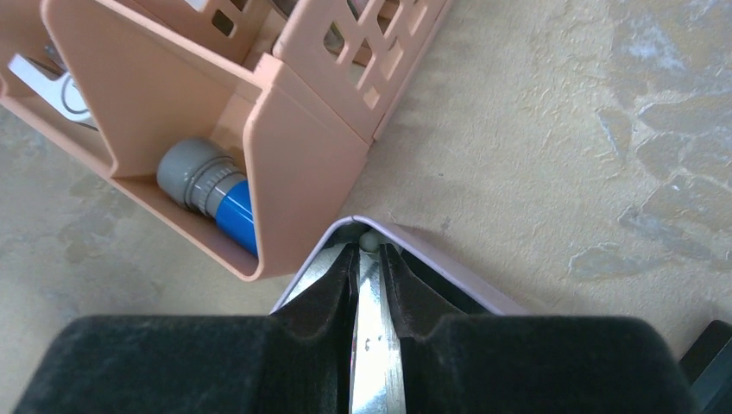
how much farther pixel (0,247) is than pixel (123,90)	3.4 inches
pixel (659,126) observed depth	5.8 inches
pixel (618,28) camera distance	6.0 inches
pixel (168,143) distance from lens	6.8 inches
pixel (199,134) distance from viewpoint	7.3 inches
lens-to-pixel (318,231) distance	6.5 inches
